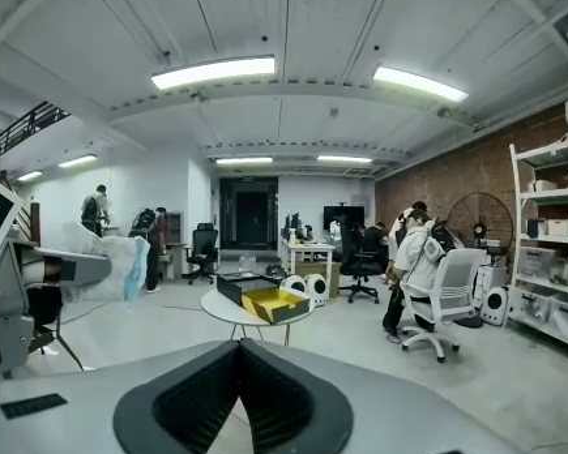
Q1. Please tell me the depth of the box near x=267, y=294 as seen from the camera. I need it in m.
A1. 0.81 meters from the camera.

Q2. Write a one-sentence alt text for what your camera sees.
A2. A wide-angle view of a bright workshop where several people are busy around the room, with a small round table in front of the gripper.

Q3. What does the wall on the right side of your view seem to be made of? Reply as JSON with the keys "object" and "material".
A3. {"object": "right wall", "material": "brick"}

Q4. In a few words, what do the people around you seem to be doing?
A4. Working in a workshop or lab

